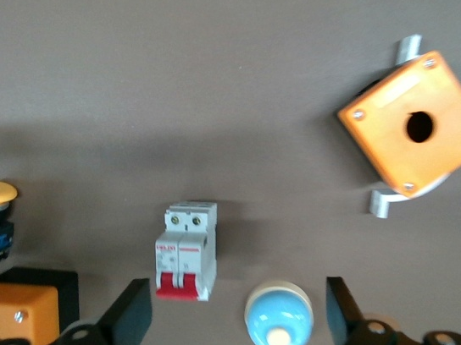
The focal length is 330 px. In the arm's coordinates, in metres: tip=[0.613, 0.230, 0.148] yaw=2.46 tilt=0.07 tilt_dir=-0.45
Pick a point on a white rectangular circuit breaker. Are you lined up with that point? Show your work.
White rectangular circuit breaker: pixel (186, 245)
Where the gripper would land: (257, 210)
Error right in the picture ≈ -0.049 m
Error up in the picture ≈ -0.010 m
Picture right, in the arm's axes = (cos(yaw), sin(yaw)) = (cos(2.46), sin(2.46)) = (-0.777, 0.630)
Picture up, in the arm's axes = (-sin(yaw), cos(yaw)) = (-0.630, -0.777)
Move = error right * picture right + error up * picture up = -0.049 * (-0.777, 0.630) + (-0.010) * (-0.630, -0.777) = (0.044, -0.023) m
Goal = tip + move = (0.613, 0.230) + (0.044, -0.023) = (0.657, 0.207) m
Length of the move = sqrt(0.044^2 + (-0.023)^2) = 0.050 m
Lined up (within 0.02 m)? 0.050 >= 0.02, so no
